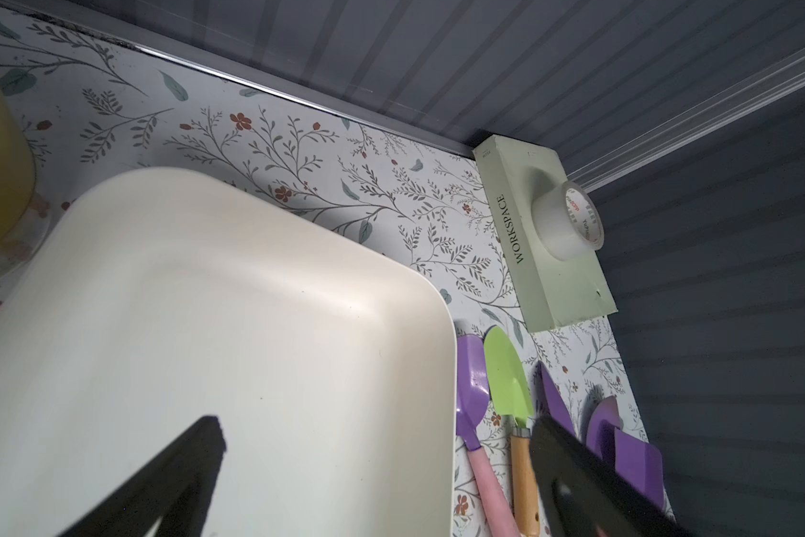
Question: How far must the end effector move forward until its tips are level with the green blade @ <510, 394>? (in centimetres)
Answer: 19.1 centimetres more.

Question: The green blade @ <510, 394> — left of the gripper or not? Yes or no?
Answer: no

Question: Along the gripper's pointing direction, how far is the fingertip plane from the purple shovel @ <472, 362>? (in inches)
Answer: It's 7.4 inches.

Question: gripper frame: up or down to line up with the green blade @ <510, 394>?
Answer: The gripper should go down.

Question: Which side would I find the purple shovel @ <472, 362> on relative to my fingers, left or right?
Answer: Right, as far as I can tell.

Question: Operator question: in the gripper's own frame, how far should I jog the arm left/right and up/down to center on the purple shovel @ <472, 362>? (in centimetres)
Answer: You'd move 10.3 centimetres right and 16.5 centimetres down.

